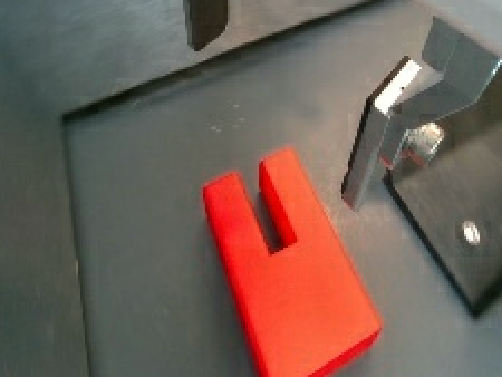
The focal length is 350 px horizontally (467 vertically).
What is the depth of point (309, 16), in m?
0.326
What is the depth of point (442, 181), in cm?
24.1
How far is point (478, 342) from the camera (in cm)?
19.6
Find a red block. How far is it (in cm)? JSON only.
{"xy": [304, 311], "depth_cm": 18.0}
